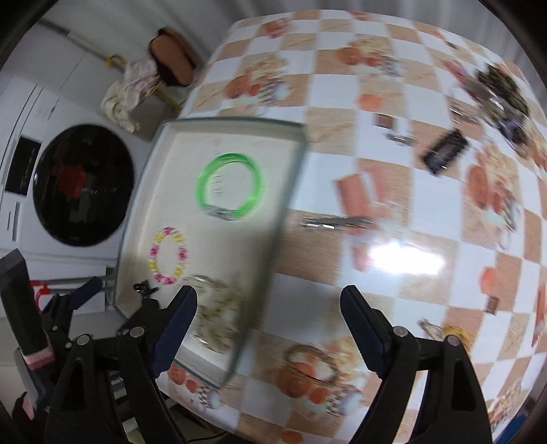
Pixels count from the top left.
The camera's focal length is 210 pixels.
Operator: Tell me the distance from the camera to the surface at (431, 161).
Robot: 16.5 centimetres
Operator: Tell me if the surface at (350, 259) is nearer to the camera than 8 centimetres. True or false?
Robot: false
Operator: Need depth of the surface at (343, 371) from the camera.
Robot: 17.6 centimetres
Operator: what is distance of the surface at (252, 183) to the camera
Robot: 22.7 centimetres
